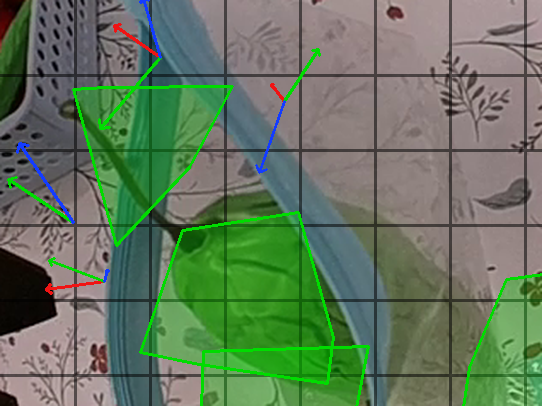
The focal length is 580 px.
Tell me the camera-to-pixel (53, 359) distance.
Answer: 0.360 m
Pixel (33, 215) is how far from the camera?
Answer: 0.408 m
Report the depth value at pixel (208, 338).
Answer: 0.317 m
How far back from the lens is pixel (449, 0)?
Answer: 0.318 m
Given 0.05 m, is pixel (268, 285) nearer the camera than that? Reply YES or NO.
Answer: NO
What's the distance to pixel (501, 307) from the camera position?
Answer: 0.255 m
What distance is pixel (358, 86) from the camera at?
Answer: 0.324 m
